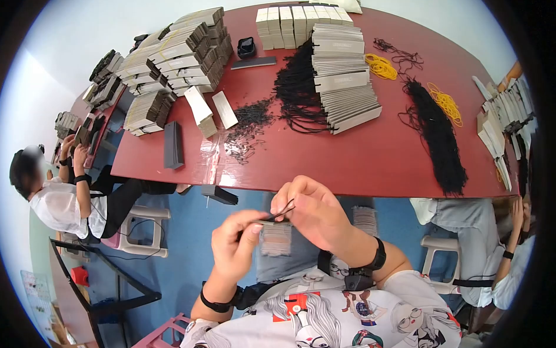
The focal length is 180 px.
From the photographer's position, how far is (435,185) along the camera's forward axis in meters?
0.291

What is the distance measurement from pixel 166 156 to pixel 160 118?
0.433 feet

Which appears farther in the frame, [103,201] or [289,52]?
[103,201]

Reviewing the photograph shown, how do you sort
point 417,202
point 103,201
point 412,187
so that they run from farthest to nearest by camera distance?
point 417,202 → point 103,201 → point 412,187

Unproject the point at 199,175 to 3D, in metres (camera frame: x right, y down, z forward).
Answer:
(-0.165, 0.003, 0.354)

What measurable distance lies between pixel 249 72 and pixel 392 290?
58.8 centimetres

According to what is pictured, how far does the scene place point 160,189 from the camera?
3.053ft

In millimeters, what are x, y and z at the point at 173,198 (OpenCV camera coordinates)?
(-766, 179, 1161)

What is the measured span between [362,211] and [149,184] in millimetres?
998

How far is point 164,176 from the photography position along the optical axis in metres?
0.370

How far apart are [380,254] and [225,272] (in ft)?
0.819

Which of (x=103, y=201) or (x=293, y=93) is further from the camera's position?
(x=103, y=201)

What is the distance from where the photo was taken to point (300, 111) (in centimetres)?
36.5

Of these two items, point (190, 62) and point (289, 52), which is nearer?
point (190, 62)

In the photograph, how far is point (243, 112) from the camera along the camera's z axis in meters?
0.386

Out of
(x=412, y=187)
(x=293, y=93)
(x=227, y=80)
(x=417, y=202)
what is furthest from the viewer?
(x=417, y=202)

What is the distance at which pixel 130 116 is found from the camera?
0.361 metres

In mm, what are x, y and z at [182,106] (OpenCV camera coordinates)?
(-272, -193, 440)

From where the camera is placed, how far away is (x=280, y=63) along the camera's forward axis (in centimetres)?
43.0

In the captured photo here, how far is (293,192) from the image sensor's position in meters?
0.203

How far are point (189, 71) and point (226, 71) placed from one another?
13.4 cm

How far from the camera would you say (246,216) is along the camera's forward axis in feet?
0.715

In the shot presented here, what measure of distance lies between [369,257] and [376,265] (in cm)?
3.1
